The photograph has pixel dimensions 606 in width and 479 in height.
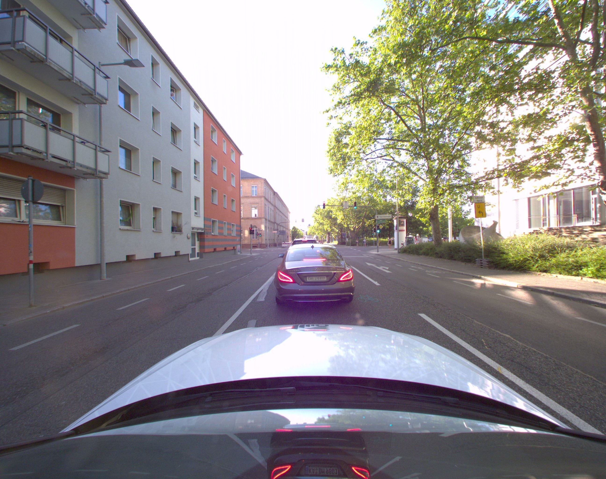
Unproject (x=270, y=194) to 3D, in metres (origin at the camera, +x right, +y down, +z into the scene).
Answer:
(-8.39, -9.97, 51.96)

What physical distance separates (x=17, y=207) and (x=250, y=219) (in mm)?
37865

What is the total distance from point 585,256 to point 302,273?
9.52 m

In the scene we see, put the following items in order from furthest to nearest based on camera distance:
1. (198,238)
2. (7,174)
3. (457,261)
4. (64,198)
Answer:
1. (198,238)
2. (457,261)
3. (64,198)
4. (7,174)

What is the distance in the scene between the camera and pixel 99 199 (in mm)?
9209

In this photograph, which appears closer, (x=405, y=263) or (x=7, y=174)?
(x=7, y=174)

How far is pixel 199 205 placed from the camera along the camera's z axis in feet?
58.2

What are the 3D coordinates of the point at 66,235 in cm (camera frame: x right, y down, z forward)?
(-843, -8, 793)

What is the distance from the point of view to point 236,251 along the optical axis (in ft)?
85.5

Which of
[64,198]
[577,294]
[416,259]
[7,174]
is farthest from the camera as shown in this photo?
[416,259]

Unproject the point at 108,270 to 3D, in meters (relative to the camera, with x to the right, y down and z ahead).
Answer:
(-8.56, 1.38, 9.78)

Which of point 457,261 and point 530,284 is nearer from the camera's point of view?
point 530,284

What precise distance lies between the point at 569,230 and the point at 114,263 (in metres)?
26.3

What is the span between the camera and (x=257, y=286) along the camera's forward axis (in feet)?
25.1

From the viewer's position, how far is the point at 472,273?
9.58m

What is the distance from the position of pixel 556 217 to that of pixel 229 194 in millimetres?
31795

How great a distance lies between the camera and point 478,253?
462 inches

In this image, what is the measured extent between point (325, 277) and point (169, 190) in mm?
13138

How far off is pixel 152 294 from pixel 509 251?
554 inches

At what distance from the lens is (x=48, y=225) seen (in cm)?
738

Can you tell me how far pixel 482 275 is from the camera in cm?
911

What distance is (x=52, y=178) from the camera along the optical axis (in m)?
7.53

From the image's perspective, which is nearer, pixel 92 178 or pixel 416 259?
pixel 92 178
